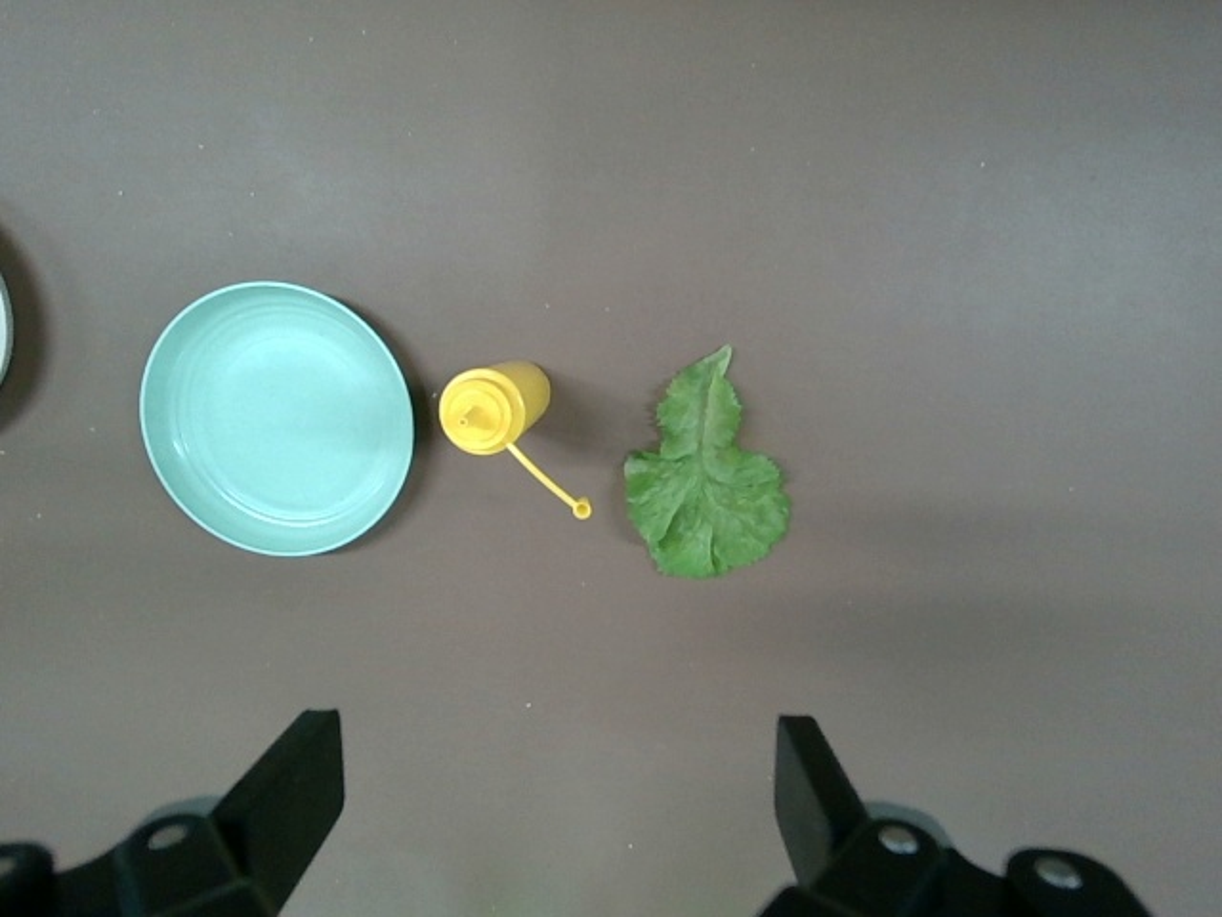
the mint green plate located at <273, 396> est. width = 0.197 m
